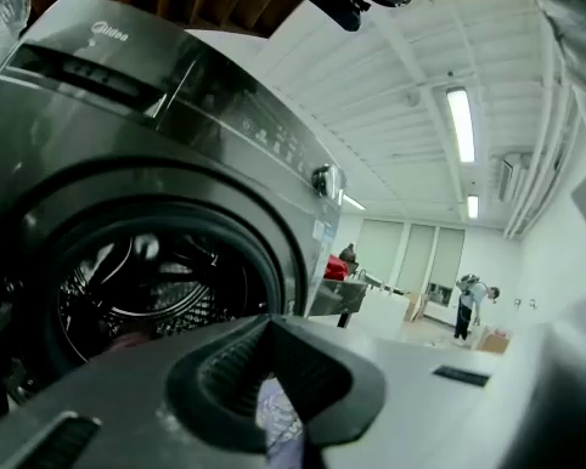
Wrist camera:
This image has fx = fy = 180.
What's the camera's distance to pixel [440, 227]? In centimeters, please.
~425.8 centimeters

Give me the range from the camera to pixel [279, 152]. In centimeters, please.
~23.2 centimeters

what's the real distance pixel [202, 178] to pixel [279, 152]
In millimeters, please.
~111 millimeters

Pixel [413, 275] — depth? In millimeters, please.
~4437 millimeters

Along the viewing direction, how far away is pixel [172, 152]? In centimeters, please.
~14.0 centimeters

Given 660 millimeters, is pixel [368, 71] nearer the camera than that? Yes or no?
no

